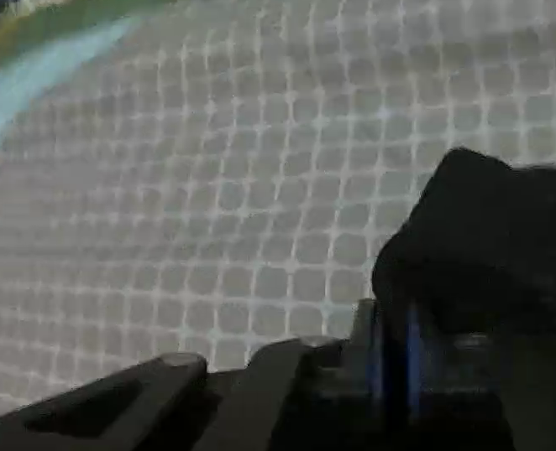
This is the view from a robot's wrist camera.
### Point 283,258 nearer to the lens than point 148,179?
yes

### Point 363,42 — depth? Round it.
around 20 cm

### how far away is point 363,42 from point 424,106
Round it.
around 4 cm

